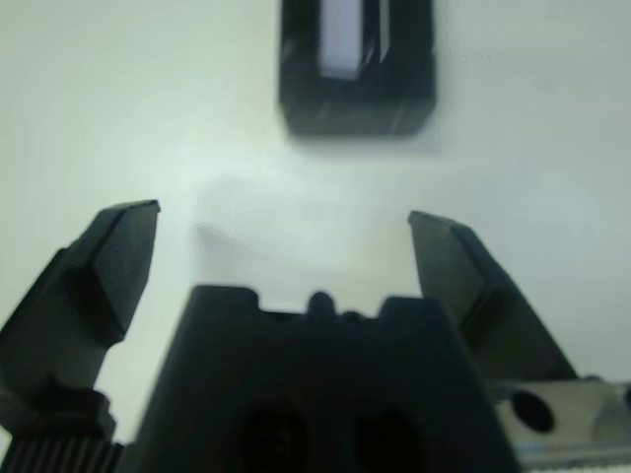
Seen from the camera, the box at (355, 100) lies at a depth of 4.5 inches.
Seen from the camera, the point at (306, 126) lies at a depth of 5.1 inches.
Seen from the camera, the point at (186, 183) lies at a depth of 5.7 inches.
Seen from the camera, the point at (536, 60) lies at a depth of 5.3 inches.
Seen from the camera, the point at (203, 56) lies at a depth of 5.8 inches.
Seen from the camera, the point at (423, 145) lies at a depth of 5.1 inches.
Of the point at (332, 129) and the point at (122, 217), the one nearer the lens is the point at (122, 217).
